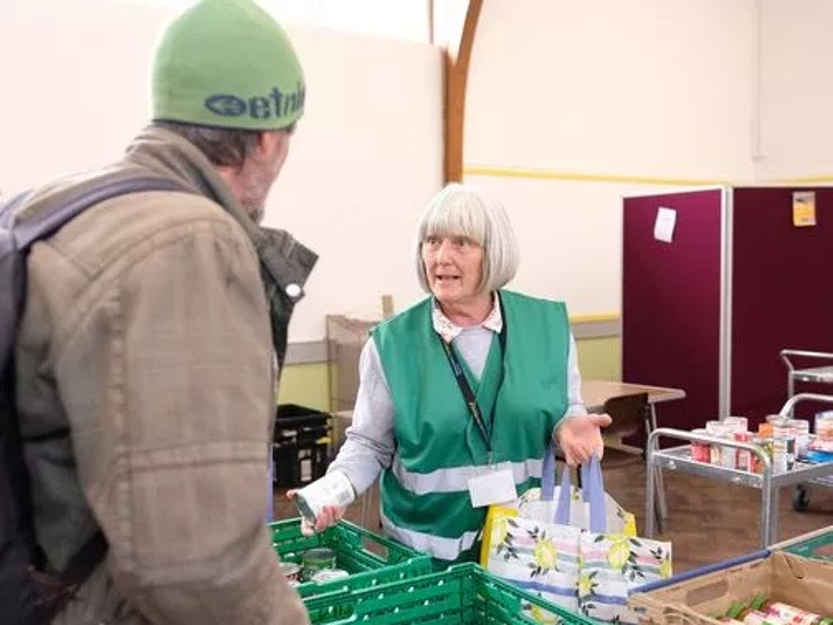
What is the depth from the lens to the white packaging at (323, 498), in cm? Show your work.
Opposite edges: (297, 510), (351, 482)
Actual size across the view ~ 10.8 cm
Size in pixels = sqrt((351 - 297)**2 + (510 - 482)**2) = 61 px
Focal length ~ 880 px
Depth = focal length * actual size / size in pixels = 880 * 10.8 / 61 = 155.8 cm
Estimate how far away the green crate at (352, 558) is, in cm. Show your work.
Opposite edges: (295, 585), (433, 562)
Actual size across the view ~ 24.6 cm
Size in pixels = sqrt((433 - 295)**2 + (585 - 562)**2) = 140 px
Depth = focal length * actual size / size in pixels = 880 * 24.6 / 140 = 154.6 cm
